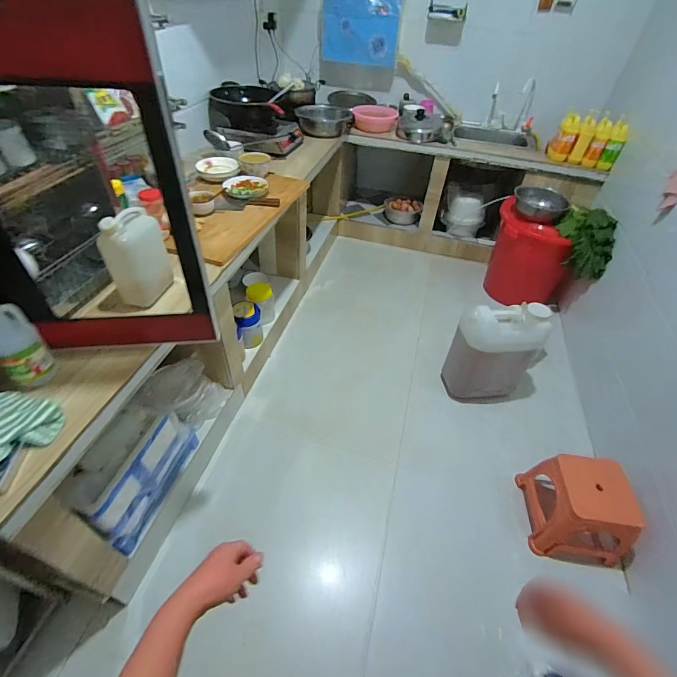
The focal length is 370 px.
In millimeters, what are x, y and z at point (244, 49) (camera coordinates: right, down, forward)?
(-493, -1512, 1955)

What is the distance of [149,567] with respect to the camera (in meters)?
1.123

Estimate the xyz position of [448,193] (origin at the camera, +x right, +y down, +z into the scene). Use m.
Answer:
(0.680, -0.897, 2.308)

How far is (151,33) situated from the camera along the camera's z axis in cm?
121.6

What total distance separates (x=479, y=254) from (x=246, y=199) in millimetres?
1502

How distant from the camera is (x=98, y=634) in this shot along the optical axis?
1032 millimetres

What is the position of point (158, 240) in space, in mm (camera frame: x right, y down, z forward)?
(-459, -250, 954)

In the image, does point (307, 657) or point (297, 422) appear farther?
point (297, 422)

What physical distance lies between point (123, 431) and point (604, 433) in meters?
1.683

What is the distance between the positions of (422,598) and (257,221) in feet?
4.291

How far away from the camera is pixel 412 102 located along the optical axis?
2.258 metres

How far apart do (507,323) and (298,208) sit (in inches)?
40.53

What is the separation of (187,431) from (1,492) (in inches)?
23.82

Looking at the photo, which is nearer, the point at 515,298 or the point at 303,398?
the point at 303,398

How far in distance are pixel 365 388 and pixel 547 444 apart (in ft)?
2.651

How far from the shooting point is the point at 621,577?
1144mm

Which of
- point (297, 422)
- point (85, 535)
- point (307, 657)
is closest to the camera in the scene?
point (85, 535)

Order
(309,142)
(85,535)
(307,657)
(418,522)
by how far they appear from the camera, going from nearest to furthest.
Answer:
(85,535), (307,657), (418,522), (309,142)

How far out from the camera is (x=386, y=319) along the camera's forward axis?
228.2cm

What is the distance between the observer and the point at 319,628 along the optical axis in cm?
107.5

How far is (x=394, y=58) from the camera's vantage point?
213.5cm

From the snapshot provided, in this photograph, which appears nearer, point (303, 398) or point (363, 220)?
point (303, 398)

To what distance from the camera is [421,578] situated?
44.67 inches
